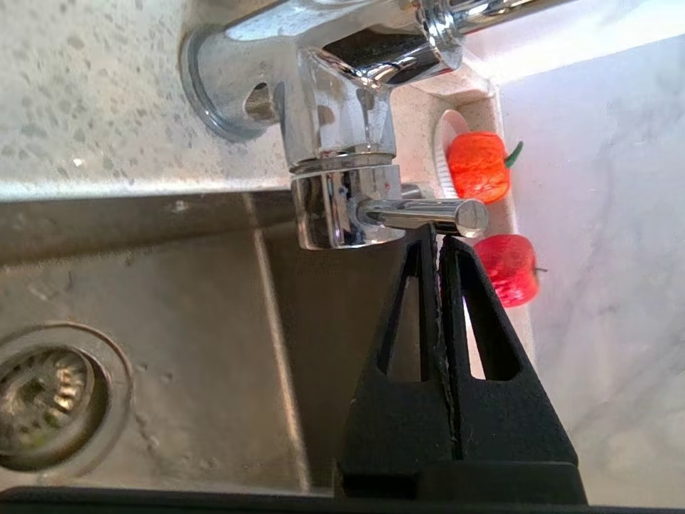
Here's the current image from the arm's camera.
Check whether the distance from the camera to the point at (127, 47) exceeds 12 cm. Format: JSON
Answer: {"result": true}
Check whether the distance from the camera to the point at (621, 303) exceeds 70 cm. Format: JSON
Answer: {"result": false}
Check whether the distance from the camera to the point at (538, 360) exceeds 30 cm. Format: JSON
Answer: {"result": true}
Check whether the distance from the camera to the point at (45, 96) exceeds 40 cm. Format: JSON
Answer: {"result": false}
Check whether the distance from the camera to the point at (242, 370) exceeds 21 cm. Format: JSON
Answer: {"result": true}
